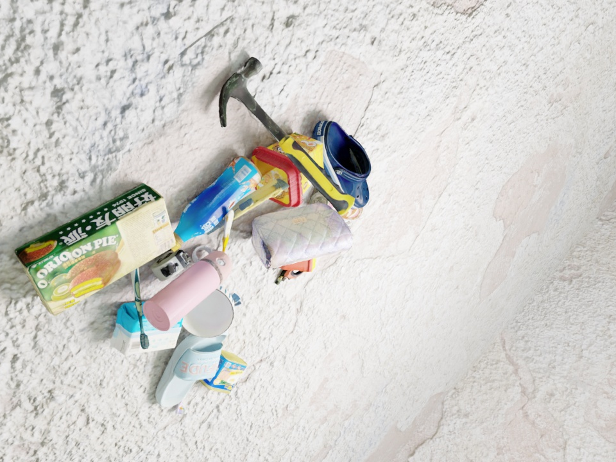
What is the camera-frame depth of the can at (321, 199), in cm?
138.4
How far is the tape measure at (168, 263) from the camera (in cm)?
109.6
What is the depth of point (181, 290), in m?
1.08
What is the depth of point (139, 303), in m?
1.06
